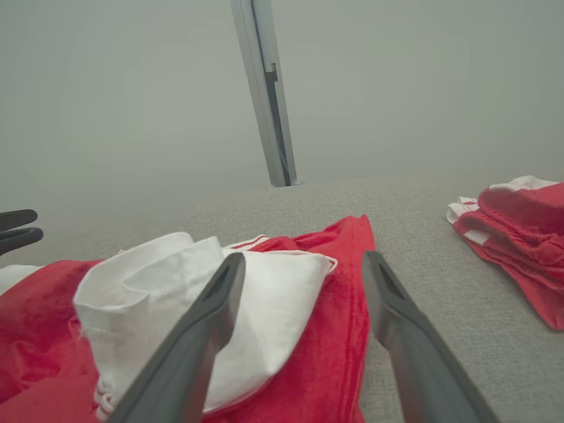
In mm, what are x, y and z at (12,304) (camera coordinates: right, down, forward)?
(-196, 67, 210)

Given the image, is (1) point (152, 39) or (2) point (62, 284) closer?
(2) point (62, 284)

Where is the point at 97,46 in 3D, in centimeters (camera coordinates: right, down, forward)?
(-37.2, -33.3, 62.1)

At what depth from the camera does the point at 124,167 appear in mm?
754

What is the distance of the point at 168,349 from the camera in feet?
0.22

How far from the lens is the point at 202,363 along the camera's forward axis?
0.222ft

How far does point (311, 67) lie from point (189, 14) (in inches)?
9.81

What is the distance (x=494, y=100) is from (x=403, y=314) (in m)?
0.73

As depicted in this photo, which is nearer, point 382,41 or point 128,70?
point 382,41

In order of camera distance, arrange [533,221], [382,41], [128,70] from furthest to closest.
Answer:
1. [128,70]
2. [382,41]
3. [533,221]

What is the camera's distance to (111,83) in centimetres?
65.5

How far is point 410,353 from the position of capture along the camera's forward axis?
0.210 ft

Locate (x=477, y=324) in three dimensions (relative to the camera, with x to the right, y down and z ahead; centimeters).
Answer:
(12.7, 7.4, 17.5)

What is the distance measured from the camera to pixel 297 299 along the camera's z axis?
0.483 ft

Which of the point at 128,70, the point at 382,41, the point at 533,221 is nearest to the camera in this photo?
the point at 533,221

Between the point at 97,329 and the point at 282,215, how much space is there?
0.24 metres

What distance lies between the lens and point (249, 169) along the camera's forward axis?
730 mm

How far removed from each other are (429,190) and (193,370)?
13.83 inches

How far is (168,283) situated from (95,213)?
392 mm

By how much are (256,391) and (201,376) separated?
0.08 meters

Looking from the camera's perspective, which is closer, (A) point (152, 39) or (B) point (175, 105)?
(A) point (152, 39)

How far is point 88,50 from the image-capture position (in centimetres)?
62.6

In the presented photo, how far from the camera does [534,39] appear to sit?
541 millimetres
